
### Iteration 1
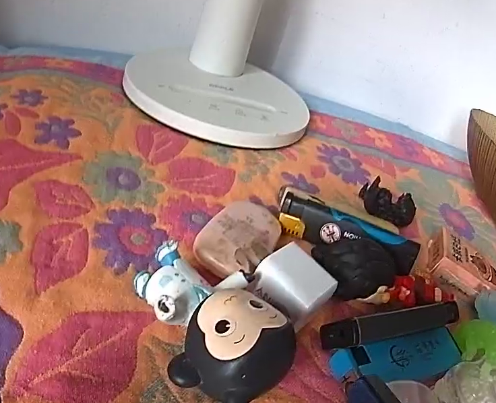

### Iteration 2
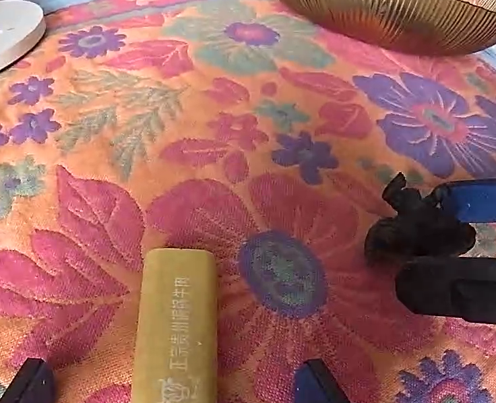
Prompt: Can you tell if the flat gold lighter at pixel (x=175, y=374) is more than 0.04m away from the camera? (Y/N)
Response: Y

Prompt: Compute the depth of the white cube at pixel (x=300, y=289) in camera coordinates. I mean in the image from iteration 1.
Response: around 0.165m

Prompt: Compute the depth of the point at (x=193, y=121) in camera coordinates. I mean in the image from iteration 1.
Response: around 0.276m

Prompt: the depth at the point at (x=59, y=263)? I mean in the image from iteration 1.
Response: around 0.163m

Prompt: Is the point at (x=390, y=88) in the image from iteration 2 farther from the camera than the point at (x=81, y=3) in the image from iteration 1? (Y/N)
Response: N

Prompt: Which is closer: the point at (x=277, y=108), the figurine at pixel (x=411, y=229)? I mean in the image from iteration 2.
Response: the figurine at pixel (x=411, y=229)

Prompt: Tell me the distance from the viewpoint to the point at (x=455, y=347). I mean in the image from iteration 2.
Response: around 0.132m

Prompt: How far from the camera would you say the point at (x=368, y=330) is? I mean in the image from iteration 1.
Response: around 0.164m

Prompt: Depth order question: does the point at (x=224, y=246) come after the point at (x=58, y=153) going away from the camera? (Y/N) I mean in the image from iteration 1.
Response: N

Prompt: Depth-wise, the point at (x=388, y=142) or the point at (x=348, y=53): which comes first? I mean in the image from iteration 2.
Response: the point at (x=388, y=142)

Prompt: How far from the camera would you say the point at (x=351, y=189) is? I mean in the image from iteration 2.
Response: around 0.182m

